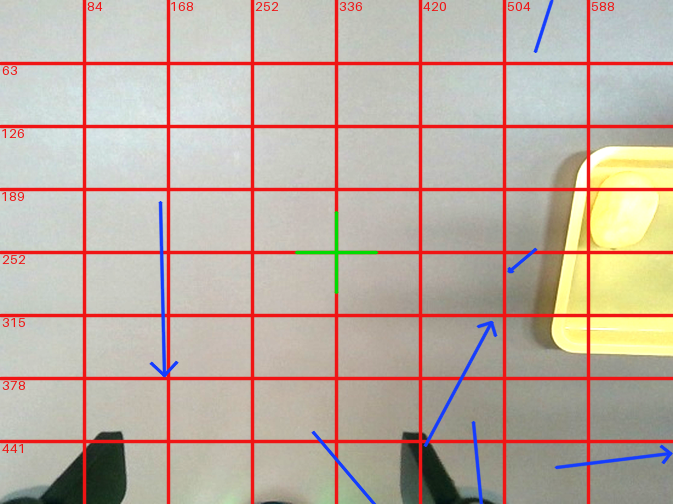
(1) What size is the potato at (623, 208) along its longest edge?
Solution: 9.1 centimeters
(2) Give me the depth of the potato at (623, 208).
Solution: 54.5 centimeters
